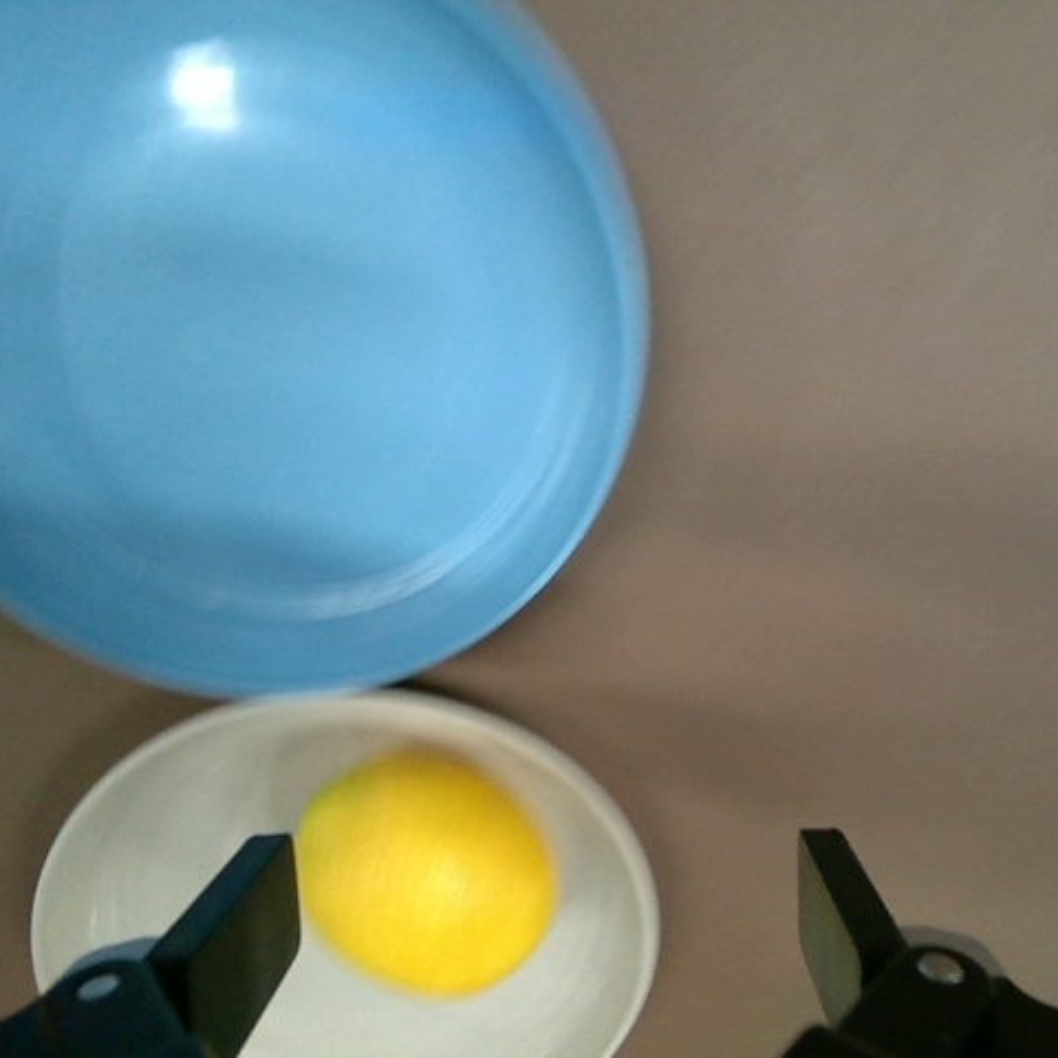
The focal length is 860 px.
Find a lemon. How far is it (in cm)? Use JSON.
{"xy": [428, 876], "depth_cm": 23.7}
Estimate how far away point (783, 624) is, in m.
0.255
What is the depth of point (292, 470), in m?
0.235
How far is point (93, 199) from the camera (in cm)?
21.0
